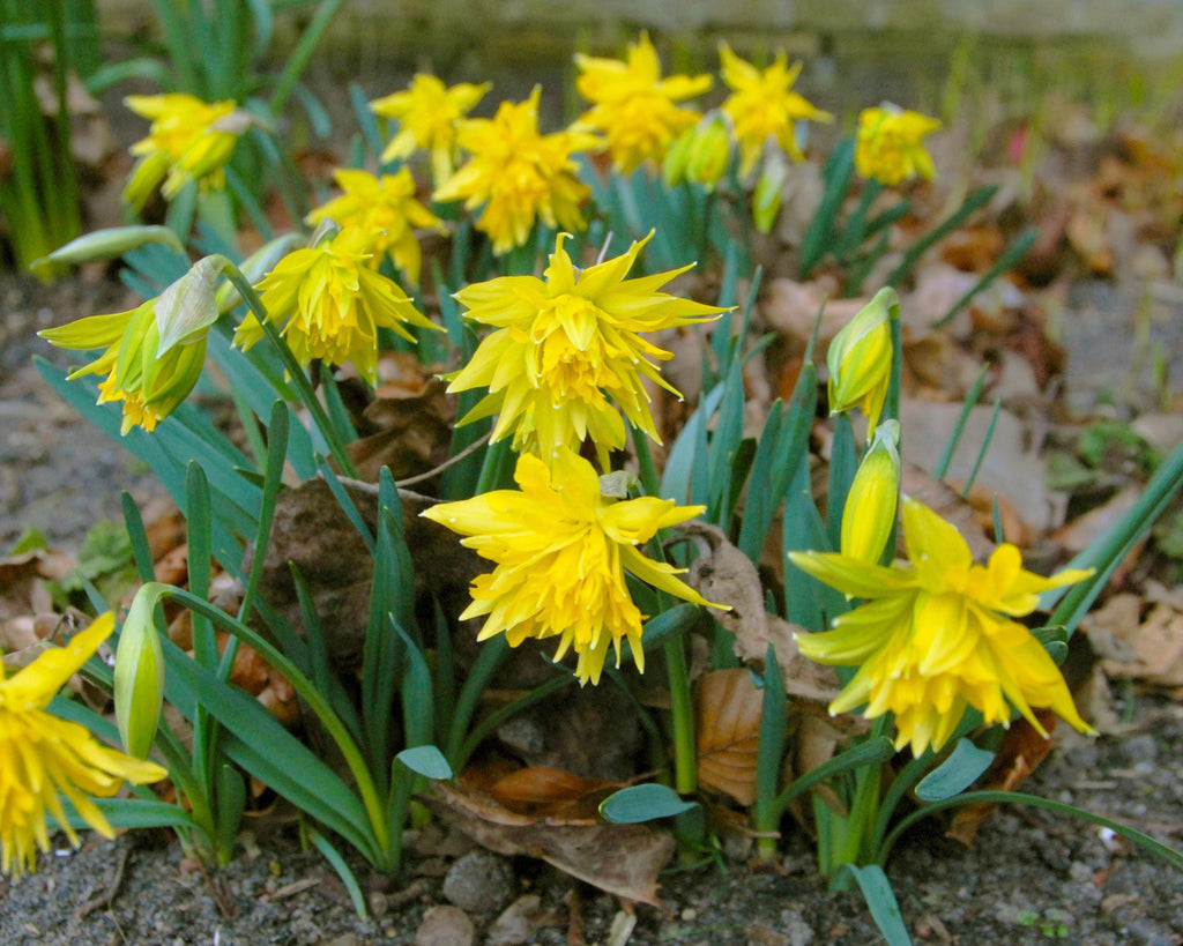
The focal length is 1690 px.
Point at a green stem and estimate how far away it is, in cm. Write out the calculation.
Pixel: (302, 691)
Edge pixels: (155, 582), (389, 842)
Apparent size = sqrt((389 - 155)^2 + (842 - 582)^2) = 350 px
Real size: about 6.5 cm
Distance from the camera = focal length * real size / apparent size = 1690 * 6.5 / 350 = 31.4 cm
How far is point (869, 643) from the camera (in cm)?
26.1
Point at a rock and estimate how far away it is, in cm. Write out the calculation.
Pixel: (480, 883)
Edge pixels: (444, 885), (512, 880)
Apparent size = sqrt((512 - 444)^2 + (885 - 880)^2) = 68 px
Real size: about 1.4 cm
Distance from the camera = focal length * real size / apparent size = 1690 * 1.4 / 68 = 34.8 cm
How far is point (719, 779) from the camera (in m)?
0.336
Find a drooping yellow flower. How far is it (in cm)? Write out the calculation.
Pixel: (938, 635)
Edge pixels: (789, 555), (1087, 725)
Apparent size = sqrt((1087 - 789)^2 + (725 - 555)^2) = 343 px
Real size: about 5.2 cm
Distance from the camera = focal length * real size / apparent size = 1690 * 5.2 / 343 = 25.6 cm
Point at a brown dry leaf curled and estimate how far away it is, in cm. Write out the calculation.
Pixel: (560, 843)
Edge pixels: (424, 801), (657, 872)
Apparent size = sqrt((657 - 424)^2 + (872 - 801)^2) = 244 px
Real size: about 4.8 cm
Distance from the camera = focal length * real size / apparent size = 1690 * 4.8 / 244 = 33.2 cm
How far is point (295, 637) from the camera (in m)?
0.324
